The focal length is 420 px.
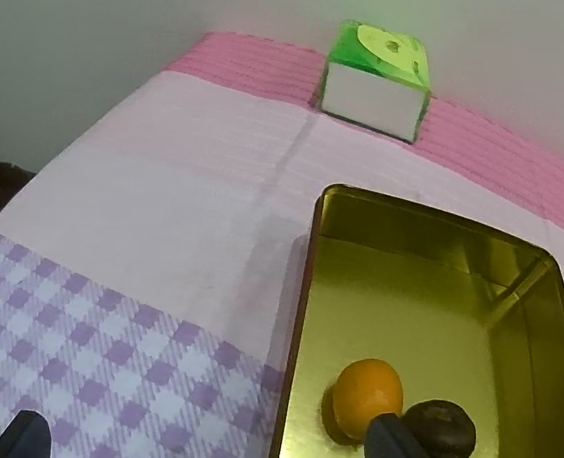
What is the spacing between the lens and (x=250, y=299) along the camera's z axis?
23.9cm

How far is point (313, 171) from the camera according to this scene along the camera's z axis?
1.074 ft

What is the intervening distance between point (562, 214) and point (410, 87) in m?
0.207

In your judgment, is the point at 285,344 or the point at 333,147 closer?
the point at 285,344

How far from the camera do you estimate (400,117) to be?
37.2cm

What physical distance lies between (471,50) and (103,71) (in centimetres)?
53.5

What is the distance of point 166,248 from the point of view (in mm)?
254

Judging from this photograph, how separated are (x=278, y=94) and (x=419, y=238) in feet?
0.701

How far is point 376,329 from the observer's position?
0.239 metres

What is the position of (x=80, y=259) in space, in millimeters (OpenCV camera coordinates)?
(-124, 16, 239)

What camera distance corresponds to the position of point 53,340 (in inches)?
7.86

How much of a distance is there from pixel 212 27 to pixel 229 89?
0.172 m

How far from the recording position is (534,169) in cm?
41.3

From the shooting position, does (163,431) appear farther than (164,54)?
No

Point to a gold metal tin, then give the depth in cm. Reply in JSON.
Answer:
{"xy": [554, 327], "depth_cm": 23.0}

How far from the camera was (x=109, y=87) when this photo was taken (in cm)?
62.8

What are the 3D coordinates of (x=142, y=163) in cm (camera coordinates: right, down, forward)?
(-10.4, -5.2, 30.5)

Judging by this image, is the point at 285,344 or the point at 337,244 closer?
the point at 285,344
